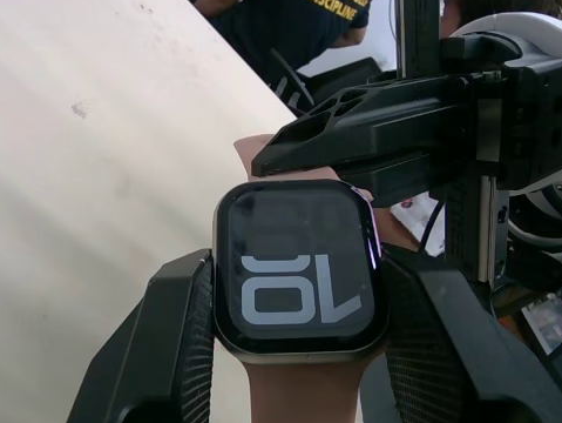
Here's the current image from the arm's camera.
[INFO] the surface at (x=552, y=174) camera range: 14.2 centimeters
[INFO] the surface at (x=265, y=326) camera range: 8.6 centimeters
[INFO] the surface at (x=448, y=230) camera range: 15.7 centimeters
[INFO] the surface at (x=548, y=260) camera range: 26.0 centimeters
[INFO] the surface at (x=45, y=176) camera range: 21.0 centimeters
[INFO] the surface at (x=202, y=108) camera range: 41.4 centimeters
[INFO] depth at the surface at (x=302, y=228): 9.7 centimeters
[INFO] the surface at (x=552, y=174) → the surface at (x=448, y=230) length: 3.5 centimeters
